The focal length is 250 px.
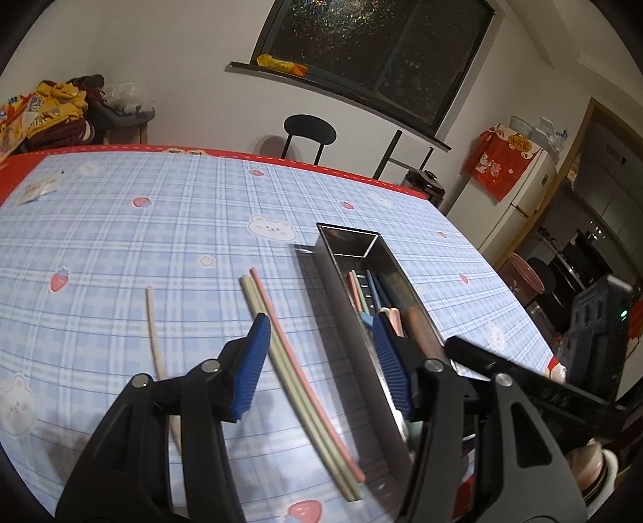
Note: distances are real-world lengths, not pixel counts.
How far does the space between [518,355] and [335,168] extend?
1.354 metres

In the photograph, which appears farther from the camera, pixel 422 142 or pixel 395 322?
pixel 422 142

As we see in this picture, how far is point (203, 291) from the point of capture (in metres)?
0.214

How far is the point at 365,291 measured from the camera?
11.81 inches

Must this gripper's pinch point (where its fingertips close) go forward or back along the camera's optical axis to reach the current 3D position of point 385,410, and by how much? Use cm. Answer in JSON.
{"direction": "forward", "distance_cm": 2.8}

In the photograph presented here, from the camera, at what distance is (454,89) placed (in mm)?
1339

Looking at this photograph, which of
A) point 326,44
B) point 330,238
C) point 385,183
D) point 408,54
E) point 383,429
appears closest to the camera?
point 383,429

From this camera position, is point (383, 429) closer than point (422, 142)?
Yes

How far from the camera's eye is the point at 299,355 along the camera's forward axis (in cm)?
20.5

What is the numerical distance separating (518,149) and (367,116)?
116.8cm

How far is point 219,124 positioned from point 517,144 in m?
1.953

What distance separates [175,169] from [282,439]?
41.6 centimetres

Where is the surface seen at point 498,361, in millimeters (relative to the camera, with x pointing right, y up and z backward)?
(118, -69, -123)

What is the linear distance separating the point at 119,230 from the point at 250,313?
189 millimetres

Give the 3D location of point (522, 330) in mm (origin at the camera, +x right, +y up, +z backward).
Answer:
(429, -153, -382)

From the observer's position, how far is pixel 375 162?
4.912 feet

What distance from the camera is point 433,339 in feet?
0.745

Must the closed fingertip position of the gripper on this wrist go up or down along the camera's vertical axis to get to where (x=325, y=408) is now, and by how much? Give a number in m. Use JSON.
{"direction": "down", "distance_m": 0.086}

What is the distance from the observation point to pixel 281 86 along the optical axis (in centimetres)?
97.7

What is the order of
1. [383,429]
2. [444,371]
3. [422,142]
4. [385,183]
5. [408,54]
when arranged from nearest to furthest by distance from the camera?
[444,371] → [383,429] → [385,183] → [408,54] → [422,142]

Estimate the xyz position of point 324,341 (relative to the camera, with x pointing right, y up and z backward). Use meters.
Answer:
(0.002, -0.079, -0.225)

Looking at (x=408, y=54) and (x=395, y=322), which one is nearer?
(x=395, y=322)

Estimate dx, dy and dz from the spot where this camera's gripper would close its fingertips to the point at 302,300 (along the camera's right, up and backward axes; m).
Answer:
(-0.019, -0.009, -0.124)

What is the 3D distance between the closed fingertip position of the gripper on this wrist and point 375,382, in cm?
8.8

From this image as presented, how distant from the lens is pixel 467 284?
0.422 metres

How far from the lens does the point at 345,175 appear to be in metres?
0.602

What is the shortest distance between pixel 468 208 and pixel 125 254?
207.0 cm
